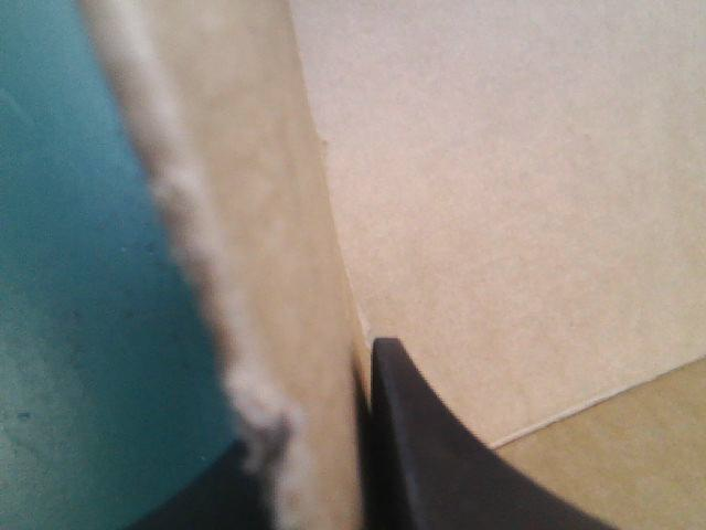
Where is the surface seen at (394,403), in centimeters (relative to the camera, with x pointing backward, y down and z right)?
(-8.9, 2.7, 0.7)

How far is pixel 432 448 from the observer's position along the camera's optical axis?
0.248 ft

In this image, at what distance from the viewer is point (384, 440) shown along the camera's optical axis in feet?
0.298

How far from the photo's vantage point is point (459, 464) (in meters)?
0.072

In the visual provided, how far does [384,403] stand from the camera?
0.299 feet

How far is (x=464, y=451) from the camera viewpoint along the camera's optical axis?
0.246ft

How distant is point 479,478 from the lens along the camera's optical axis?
0.068 meters

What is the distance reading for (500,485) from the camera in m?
0.066

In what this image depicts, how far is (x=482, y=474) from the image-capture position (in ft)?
0.226

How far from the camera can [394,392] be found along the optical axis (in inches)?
3.62
